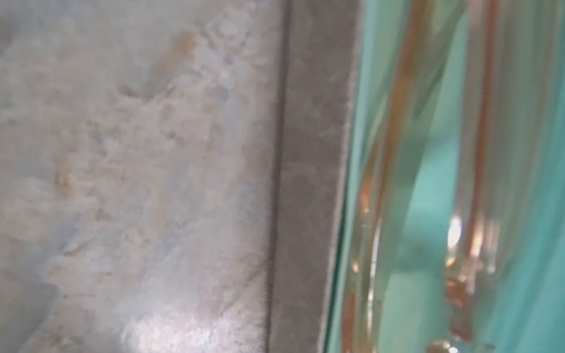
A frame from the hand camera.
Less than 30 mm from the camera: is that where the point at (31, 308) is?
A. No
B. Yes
A.
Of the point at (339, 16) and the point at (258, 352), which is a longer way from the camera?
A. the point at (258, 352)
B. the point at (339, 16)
A.
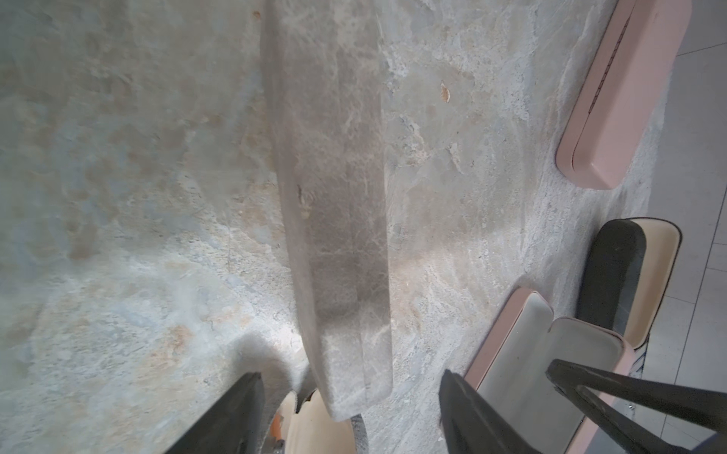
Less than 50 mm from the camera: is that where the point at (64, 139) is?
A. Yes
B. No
B.
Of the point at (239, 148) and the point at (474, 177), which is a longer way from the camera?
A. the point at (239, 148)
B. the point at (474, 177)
B.
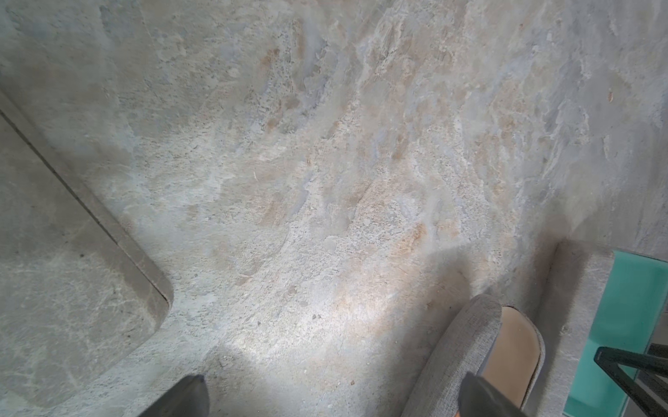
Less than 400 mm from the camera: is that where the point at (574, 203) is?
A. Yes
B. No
A.
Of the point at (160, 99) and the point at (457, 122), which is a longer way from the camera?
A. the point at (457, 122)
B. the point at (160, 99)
A.
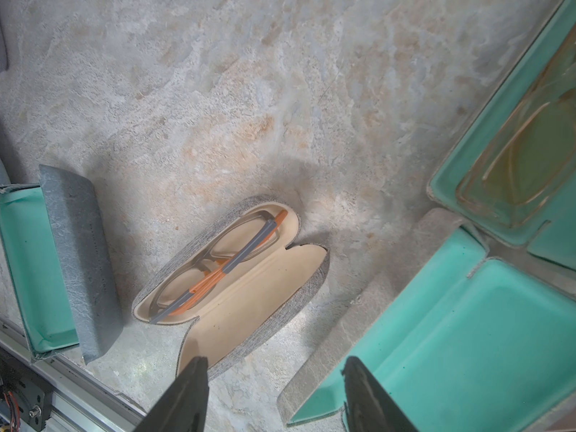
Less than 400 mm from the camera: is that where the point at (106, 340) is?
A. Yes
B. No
A.
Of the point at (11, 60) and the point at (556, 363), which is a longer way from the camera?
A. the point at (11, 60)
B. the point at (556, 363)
A.
